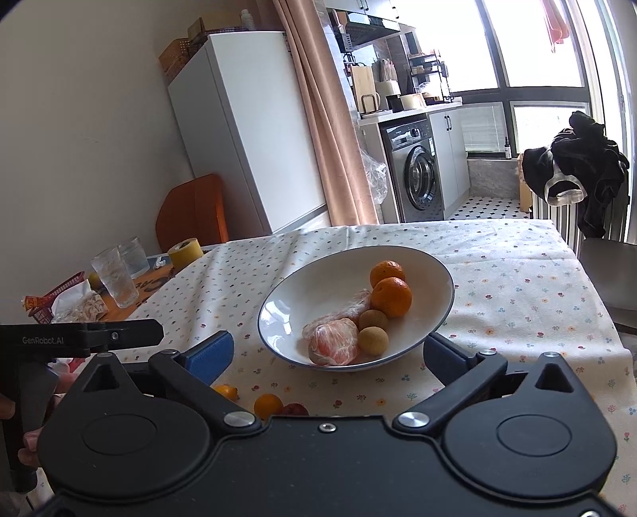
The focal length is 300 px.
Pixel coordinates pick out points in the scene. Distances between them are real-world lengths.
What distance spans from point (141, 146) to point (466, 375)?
5.185ft

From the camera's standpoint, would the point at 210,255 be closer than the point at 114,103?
Yes

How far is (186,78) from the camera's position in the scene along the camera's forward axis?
1.035m

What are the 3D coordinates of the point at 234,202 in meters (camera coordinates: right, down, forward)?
(-0.404, -0.260, 1.228)

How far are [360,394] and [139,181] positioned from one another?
145.0cm

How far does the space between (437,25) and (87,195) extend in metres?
3.043

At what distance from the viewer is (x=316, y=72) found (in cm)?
113.6

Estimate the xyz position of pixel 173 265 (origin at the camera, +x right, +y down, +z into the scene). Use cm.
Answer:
(-36.8, 0.6, 64.5)

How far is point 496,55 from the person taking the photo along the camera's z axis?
69.84 inches

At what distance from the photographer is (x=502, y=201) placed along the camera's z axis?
2.315m

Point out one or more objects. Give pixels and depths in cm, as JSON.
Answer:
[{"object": "white bowl", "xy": [302, 294], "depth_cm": 36.8}]

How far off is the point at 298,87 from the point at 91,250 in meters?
1.215

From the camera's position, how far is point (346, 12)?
1.328 meters

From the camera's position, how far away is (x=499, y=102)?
2.028m

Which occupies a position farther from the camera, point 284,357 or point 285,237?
point 285,237

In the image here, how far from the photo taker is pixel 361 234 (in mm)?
537

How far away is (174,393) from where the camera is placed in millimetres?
66

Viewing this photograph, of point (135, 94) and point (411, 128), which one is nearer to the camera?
point (135, 94)
